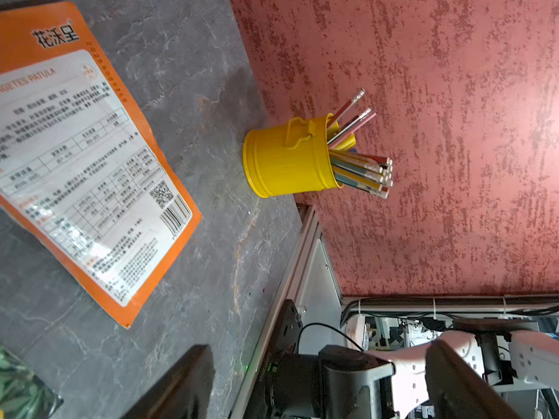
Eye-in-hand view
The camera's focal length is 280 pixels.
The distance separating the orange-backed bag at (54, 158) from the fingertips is 184 mm.
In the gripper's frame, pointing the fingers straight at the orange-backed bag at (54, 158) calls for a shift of 155 mm to the left and 34 mm up.
